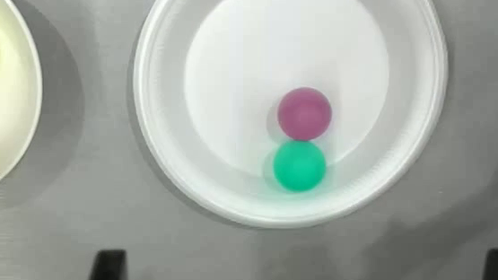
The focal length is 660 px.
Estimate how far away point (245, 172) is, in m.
0.526
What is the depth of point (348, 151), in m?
0.518
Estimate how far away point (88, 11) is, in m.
0.491
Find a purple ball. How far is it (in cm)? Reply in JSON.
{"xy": [304, 113], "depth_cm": 46.9}
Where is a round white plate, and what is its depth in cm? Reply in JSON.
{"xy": [287, 24], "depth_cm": 48.8}
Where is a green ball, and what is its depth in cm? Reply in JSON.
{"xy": [299, 166], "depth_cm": 48.8}
